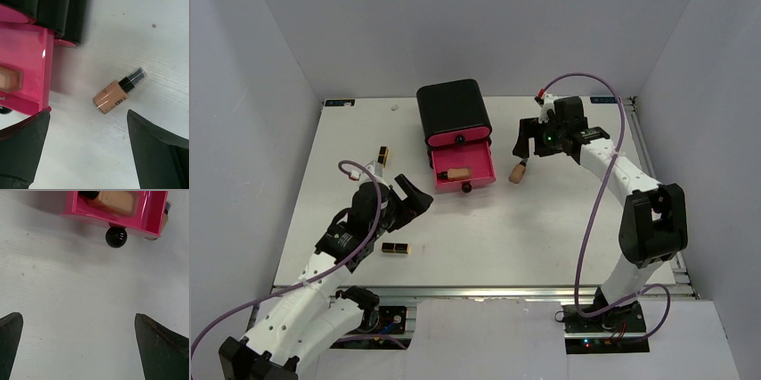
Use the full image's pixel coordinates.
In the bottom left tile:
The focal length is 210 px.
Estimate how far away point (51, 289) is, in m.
0.32
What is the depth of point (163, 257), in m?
0.49
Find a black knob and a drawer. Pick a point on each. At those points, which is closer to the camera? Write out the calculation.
Black knob: pixel (116, 237), depth ≈ 28.4 cm
Drawer: pixel (153, 201), depth ≈ 33.3 cm
Comparison: 28.4 < 33.3
Answer: black knob
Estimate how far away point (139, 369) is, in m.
0.47
